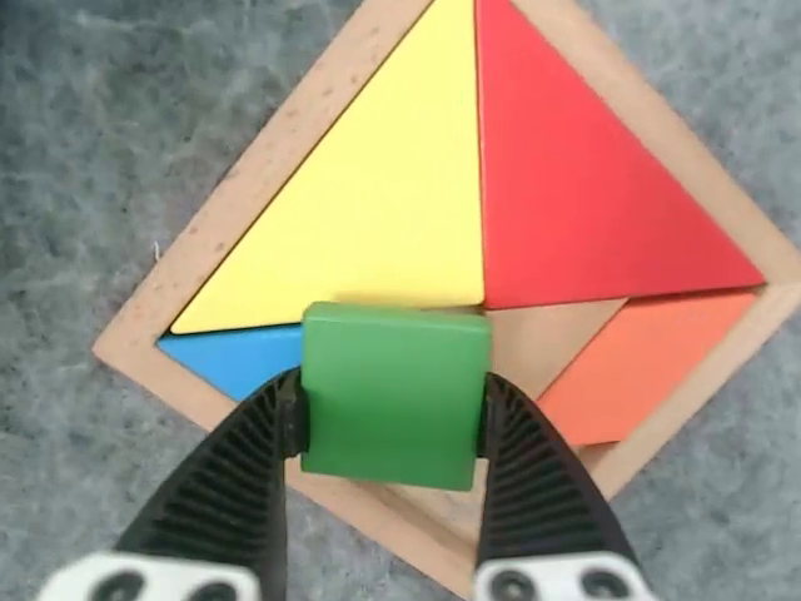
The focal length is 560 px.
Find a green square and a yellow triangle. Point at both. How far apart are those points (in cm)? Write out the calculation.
Green square: at (394, 377), depth ≈ 11.3 cm
Yellow triangle: at (364, 200), depth ≈ 12.2 cm
Difference in the image plane ≈ 3.8 cm
Depth difference = 12.2 − 11.3 = 0.9 cm
Total distance = √(difference in the image plane² + depth difference²) = √(3.8² + 0.9²) = 3.9 cm
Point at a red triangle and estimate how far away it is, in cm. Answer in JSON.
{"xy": [576, 188], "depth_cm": 12.5}
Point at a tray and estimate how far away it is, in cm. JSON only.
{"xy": [258, 188], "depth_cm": 11.9}
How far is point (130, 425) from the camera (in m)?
0.135
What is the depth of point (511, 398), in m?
0.111
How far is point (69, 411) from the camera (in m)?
0.132
